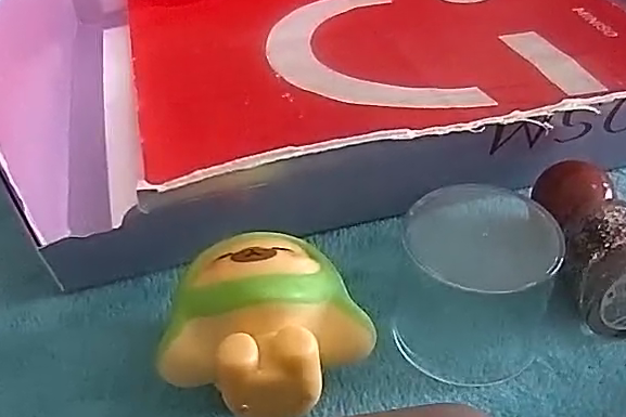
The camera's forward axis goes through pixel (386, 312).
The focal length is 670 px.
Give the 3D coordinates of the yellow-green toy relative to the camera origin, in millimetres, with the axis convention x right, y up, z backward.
(-24, -8, -131)
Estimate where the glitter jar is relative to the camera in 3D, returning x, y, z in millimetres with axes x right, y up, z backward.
(57, 3, -155)
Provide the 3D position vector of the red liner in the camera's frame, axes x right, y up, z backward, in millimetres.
(4, 106, -288)
